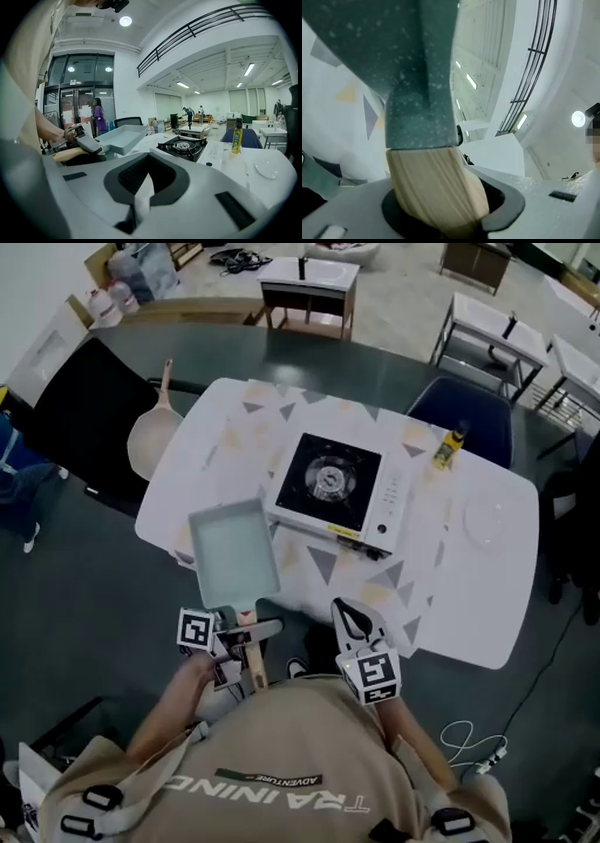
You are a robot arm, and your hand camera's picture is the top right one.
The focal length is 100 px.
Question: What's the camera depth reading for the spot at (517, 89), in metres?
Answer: 2.3

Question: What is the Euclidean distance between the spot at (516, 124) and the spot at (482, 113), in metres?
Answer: 1.6

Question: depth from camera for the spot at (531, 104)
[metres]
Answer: 2.9

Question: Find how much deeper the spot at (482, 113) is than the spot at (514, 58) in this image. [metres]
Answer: 1.8

